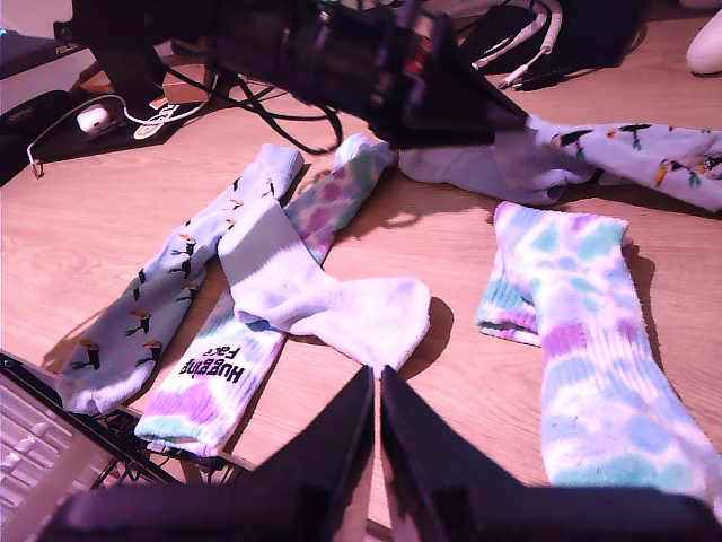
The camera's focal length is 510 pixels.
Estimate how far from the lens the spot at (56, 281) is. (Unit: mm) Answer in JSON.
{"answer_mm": 521}
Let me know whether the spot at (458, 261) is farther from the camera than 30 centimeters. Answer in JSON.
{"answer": true}
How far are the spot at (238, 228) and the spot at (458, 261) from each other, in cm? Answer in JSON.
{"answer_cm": 19.1}
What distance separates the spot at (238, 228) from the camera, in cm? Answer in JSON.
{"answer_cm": 43.3}
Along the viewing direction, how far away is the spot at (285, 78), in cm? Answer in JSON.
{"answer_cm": 31.5}
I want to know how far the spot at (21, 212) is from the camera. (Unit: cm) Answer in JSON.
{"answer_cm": 68.2}
